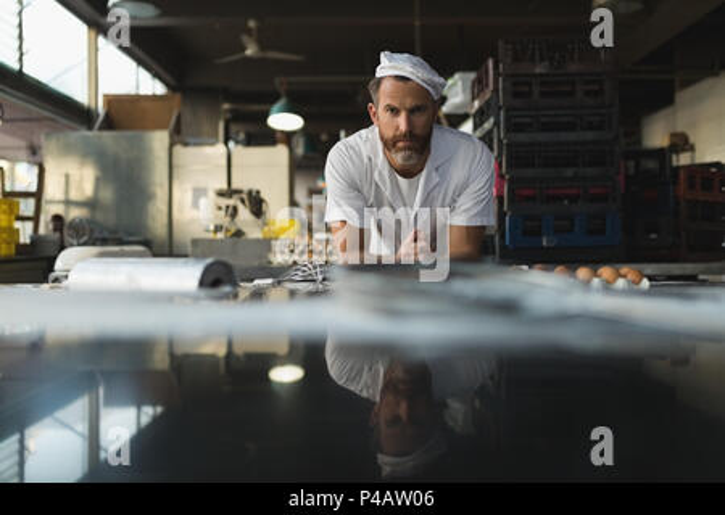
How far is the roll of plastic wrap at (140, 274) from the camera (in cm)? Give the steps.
Edges: (67, 274), (235, 274)
Physical size ≈ 25.9 cm
Size in pixels = 235 − 67 = 168 px
Focal length ≈ 600 px
Depth = focal length × physical size ÷ size in pixels = 600 × 25.9 ÷ 168 = 92.5 cm
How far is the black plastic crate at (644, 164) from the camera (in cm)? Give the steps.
Edges: (623, 164), (672, 164)
Physical size ≈ 35.4 cm
Size in pixels = 672 − 623 = 49 px
Depth = focal length × physical size ÷ size in pixels = 600 × 35.4 ÷ 49 = 433.5 cm
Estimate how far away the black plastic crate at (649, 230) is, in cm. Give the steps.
Edges: (623, 230), (675, 230)
Physical size ≈ 34.8 cm
Size in pixels = 675 − 623 = 52 px
Depth = focal length × physical size ÷ size in pixels = 600 × 34.8 ÷ 52 = 401.5 cm
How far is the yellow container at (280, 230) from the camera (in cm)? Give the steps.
Edges: (262, 230), (298, 227)
Physical size ≈ 26.9 cm
Size in pixels = √((298 − 262)² + (230 − 227)²) = 36 px
Depth = focal length × physical size ÷ size in pixels = 600 × 26.9 ÷ 36 = 448.3 cm
